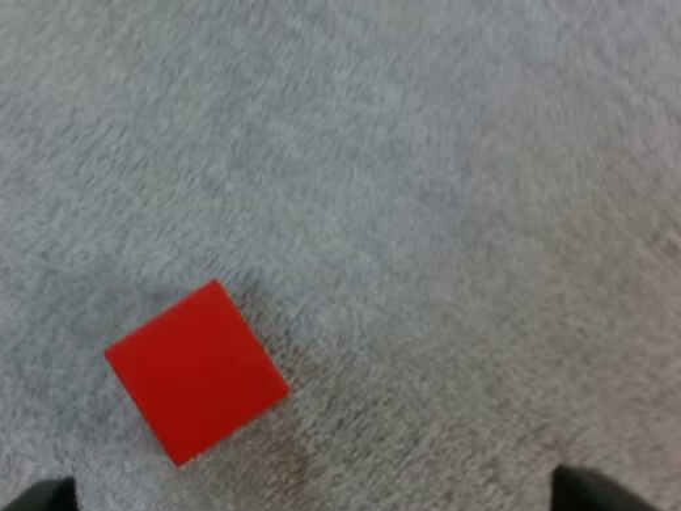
Q1. Does the small red cube have a width larger than 8 centimetres?
(A) Yes
(B) No
A1. (B) No

Q2. What's the camera depth reading for the small red cube?
(A) 7.6 centimetres
(B) 40.4 centimetres
(C) 23.1 centimetres
(D) 13.3 centimetres
A2. (C) 23.1 centimetres

